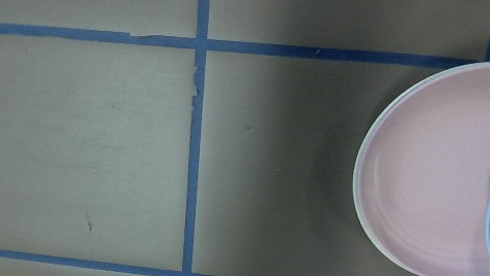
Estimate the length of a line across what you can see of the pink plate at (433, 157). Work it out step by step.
Physical size ≈ 18.8 cm
Edge pixels: (418, 274), (455, 68)
Size in pixels = sqrt((455 - 418)^2 + (274 - 68)^2) = 209 px
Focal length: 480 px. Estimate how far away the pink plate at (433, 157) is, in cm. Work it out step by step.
Depth = focal length * physical size / size in pixels = 480 * 18.8 / 209 = 43.2 cm
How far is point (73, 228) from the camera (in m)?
0.496
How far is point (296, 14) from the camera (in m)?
0.406
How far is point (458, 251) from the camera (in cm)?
44.3
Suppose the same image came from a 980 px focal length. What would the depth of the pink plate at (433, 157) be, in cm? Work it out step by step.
Depth = focal length * physical size / size in pixels = 980 * 18.8 / 209 = 88.2 cm
